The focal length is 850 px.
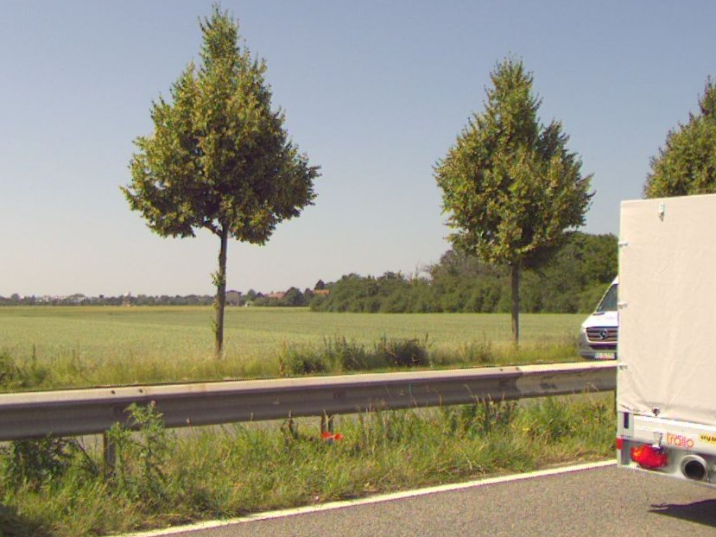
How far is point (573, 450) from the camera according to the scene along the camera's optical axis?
8016 mm

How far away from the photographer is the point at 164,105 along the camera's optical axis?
23325 millimetres

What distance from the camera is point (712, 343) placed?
566cm

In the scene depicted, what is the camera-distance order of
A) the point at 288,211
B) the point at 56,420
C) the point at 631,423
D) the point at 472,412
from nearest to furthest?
the point at 56,420
the point at 631,423
the point at 472,412
the point at 288,211

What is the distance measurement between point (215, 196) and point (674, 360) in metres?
17.6

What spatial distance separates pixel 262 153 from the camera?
24889mm

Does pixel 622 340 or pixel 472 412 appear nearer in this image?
pixel 622 340

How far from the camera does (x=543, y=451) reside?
25.7 feet

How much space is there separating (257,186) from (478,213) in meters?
10.0

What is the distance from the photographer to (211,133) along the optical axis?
21896 millimetres

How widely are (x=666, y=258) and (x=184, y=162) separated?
58.6ft

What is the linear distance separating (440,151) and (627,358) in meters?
26.7

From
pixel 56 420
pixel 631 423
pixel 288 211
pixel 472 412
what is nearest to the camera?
pixel 56 420

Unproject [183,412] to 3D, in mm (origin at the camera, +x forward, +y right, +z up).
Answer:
(6188, -1298, -1029)

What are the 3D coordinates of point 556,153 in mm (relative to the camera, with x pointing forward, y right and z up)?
(31833, 6861, 3914)

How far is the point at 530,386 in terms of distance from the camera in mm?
8769

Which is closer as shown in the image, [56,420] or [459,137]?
[56,420]

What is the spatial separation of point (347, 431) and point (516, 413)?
2.38 meters

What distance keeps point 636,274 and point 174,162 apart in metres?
17.2

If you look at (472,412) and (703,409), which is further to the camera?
(472,412)

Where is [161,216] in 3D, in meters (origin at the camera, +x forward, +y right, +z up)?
(21.89, -5.17, 1.33)

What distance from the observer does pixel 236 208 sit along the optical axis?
22066 millimetres

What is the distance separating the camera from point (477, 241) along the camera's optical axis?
29479 millimetres
